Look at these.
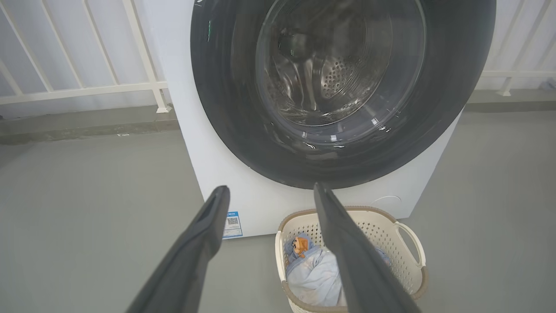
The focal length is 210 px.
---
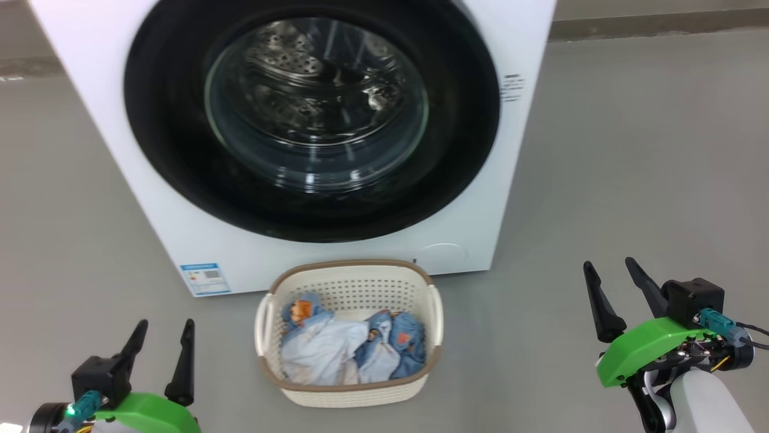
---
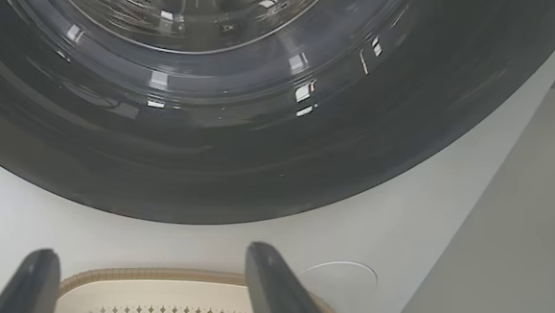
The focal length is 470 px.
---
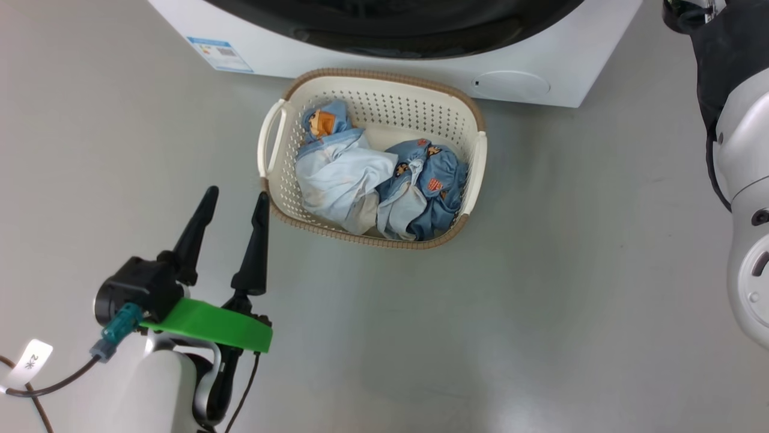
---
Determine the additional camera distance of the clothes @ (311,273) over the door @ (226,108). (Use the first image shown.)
9.1 cm
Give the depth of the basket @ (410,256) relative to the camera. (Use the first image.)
43.9 cm
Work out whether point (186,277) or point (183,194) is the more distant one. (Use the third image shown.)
point (186,277)
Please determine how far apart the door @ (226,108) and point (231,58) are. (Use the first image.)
7.8 cm
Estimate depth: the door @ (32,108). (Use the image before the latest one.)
31.8 cm
